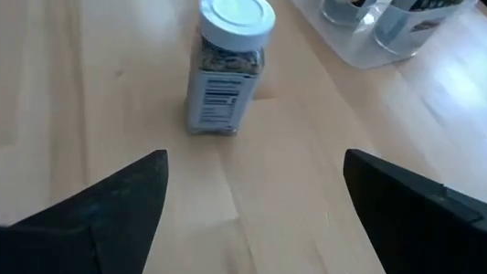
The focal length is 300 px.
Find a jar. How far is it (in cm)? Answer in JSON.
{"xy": [238, 14], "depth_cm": 17.0}
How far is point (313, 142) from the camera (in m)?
0.266
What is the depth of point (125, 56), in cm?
28.3
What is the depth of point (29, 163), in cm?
21.3
